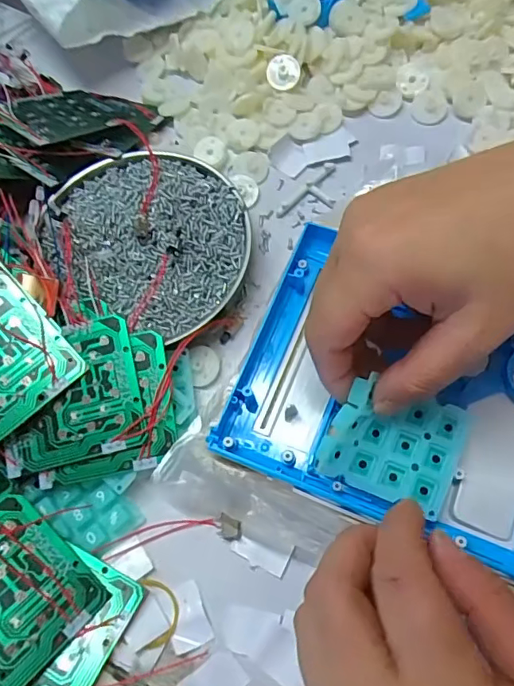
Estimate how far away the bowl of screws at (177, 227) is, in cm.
31.4
